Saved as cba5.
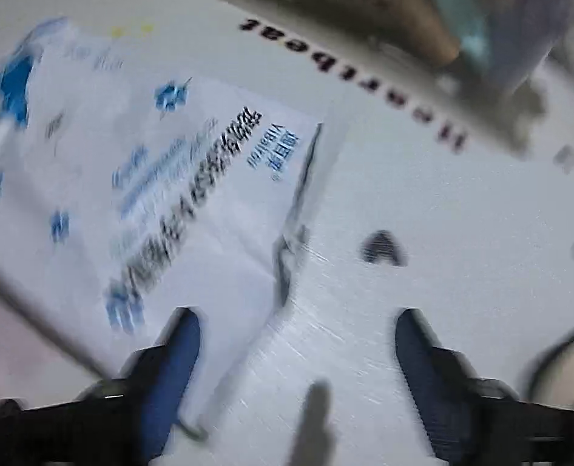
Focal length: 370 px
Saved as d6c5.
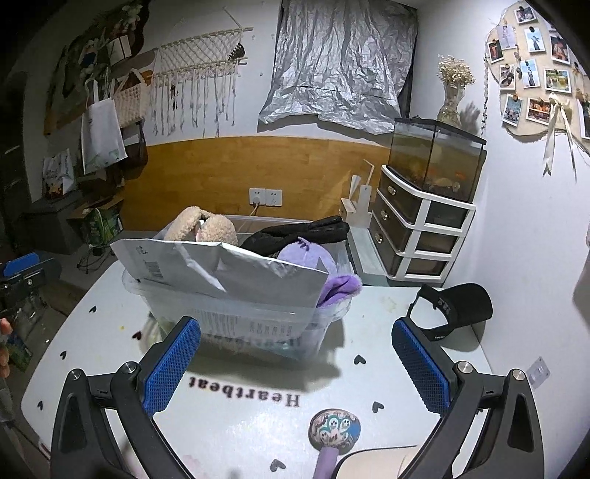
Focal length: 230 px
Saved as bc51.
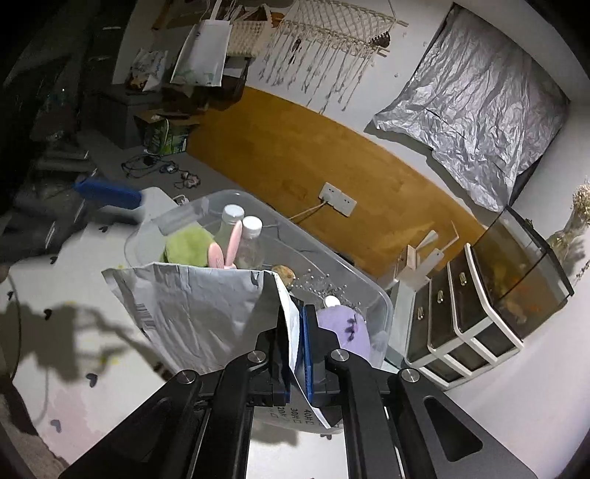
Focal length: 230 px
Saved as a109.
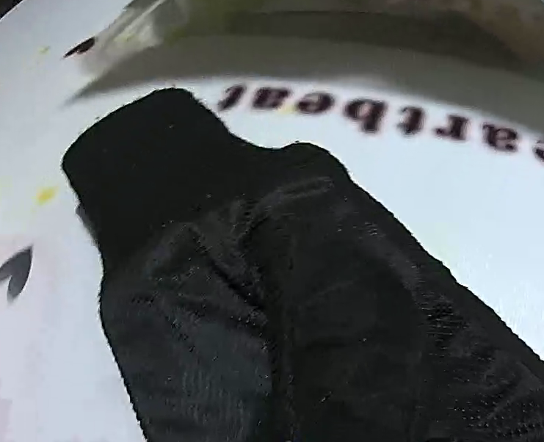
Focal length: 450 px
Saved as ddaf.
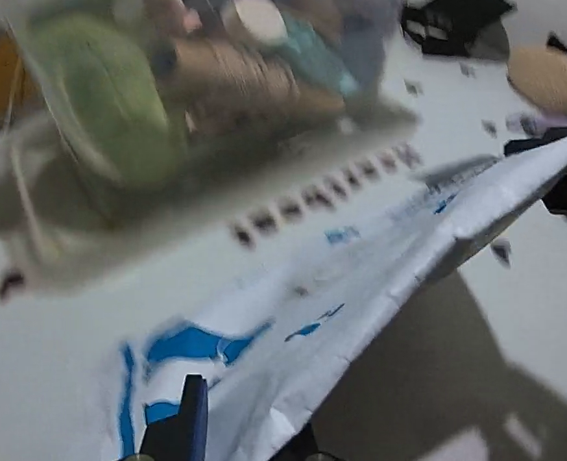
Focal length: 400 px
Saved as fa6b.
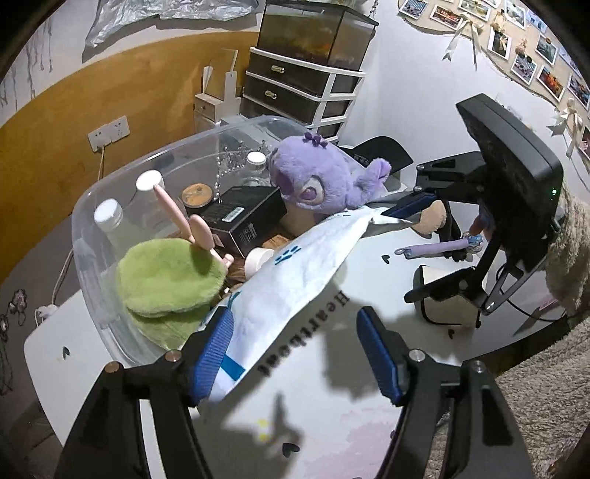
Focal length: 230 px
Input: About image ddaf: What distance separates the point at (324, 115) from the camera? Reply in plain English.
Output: Estimated at 15.5 in.
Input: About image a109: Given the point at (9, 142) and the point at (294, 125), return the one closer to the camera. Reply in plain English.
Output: the point at (294, 125)
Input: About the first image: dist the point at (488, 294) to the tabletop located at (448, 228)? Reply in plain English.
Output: Straight line: 2.1 in.
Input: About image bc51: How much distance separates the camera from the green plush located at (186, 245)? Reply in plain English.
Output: Maybe 11.8 in.
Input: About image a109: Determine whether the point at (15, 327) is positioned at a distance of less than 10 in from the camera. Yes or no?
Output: yes
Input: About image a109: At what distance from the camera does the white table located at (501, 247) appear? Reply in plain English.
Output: 6.4 in, roughly.
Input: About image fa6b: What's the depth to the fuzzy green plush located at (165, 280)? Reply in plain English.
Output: I'd estimate 7.2 in.
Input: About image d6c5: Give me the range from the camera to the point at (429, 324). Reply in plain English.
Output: Roughly 20.1 in.
